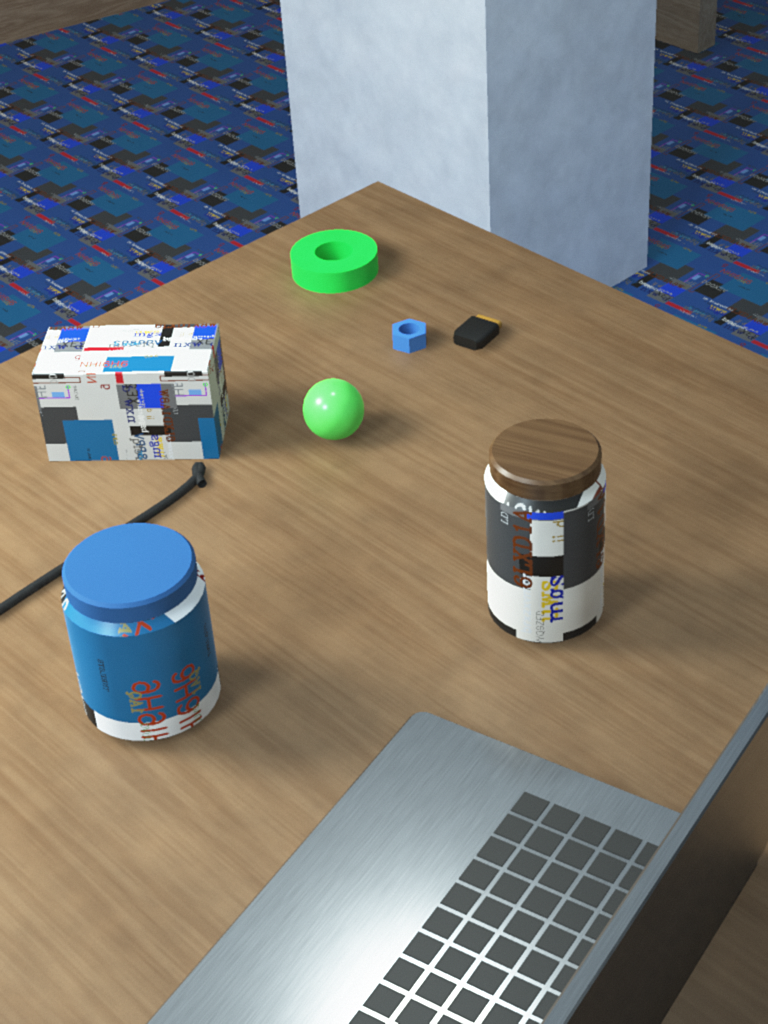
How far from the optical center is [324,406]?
1.304 m

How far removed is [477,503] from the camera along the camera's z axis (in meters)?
1.263

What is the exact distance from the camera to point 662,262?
289.7cm

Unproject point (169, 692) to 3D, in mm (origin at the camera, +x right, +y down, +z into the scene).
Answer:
(-125, 105, 1071)

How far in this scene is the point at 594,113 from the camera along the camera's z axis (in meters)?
2.627

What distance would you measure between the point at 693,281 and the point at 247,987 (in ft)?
6.817

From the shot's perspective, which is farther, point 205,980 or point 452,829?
point 452,829

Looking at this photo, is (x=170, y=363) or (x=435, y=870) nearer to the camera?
(x=435, y=870)

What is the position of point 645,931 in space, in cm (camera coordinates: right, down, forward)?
(10.7, 17.1, 74.7)

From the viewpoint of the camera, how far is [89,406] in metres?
1.299

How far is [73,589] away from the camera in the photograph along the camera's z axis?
1.043 metres

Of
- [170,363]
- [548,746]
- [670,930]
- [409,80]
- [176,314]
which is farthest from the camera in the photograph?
[409,80]

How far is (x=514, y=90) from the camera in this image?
97.88 inches

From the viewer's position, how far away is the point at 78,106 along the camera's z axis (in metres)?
3.475

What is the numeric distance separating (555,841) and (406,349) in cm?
52.4

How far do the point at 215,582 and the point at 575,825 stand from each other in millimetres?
322

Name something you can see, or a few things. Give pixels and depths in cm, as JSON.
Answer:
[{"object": "box", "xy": [132, 392], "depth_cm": 128.9}, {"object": "plug", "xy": [476, 332], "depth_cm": 141.6}]

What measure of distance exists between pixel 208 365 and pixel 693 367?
1.213 feet
